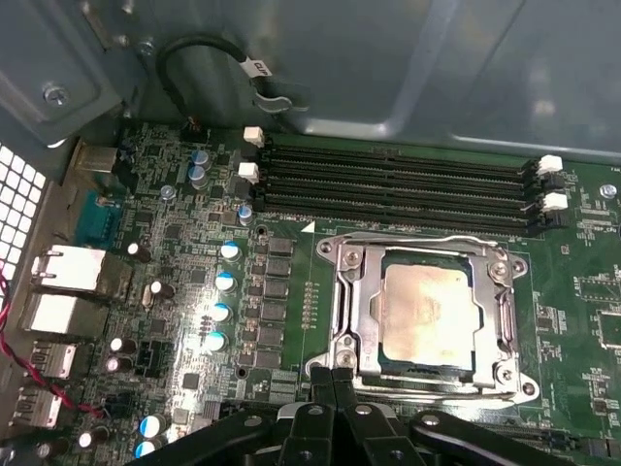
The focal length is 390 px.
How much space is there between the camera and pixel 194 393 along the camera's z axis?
16.4cm

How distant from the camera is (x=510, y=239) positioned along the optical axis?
0.627ft

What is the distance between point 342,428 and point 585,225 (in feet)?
0.547

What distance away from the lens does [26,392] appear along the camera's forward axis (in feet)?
0.486

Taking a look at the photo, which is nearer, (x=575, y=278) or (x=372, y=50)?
(x=372, y=50)

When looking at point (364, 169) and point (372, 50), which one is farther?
point (364, 169)

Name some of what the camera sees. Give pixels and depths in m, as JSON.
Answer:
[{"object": "cpu cover", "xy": [364, 300], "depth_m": 0.174}]

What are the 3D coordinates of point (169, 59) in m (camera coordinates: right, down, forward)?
(-0.059, -0.076, 0.163)

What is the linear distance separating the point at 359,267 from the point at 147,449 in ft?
0.378

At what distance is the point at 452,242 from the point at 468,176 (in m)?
0.038

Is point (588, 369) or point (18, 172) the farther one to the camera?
point (588, 369)

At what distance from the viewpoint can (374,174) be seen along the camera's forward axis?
196mm

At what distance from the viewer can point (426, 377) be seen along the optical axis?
16.7 centimetres

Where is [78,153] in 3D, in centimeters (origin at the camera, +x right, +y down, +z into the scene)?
(-10.2, -3.7, 17.0)

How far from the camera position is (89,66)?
0.136m

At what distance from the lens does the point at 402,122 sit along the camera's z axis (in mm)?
195

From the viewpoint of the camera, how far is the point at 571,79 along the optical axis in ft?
0.513

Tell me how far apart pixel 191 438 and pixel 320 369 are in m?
0.070
